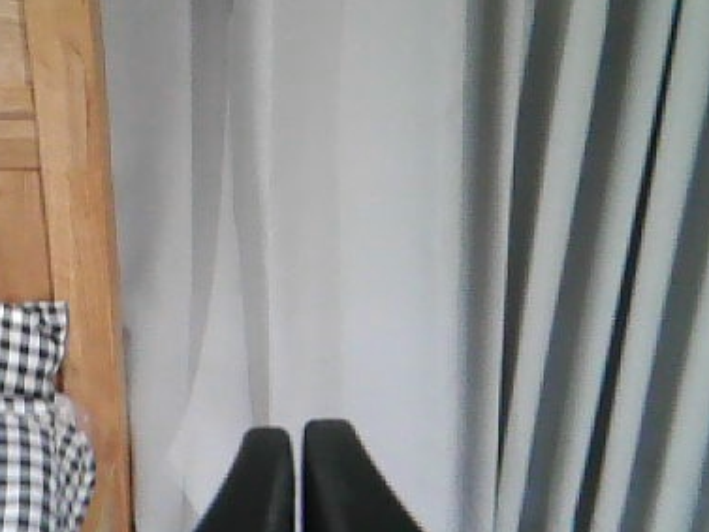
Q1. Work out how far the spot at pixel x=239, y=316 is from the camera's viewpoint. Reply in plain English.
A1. That's 1080 mm.

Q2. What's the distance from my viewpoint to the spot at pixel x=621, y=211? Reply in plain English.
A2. Roughly 1207 mm.

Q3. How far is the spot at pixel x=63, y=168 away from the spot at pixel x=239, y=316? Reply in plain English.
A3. Estimated: 279 mm.

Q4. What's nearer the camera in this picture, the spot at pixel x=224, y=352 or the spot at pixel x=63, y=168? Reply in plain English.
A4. I'd say the spot at pixel x=63, y=168.

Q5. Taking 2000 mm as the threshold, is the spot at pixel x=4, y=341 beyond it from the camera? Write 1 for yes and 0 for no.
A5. 0

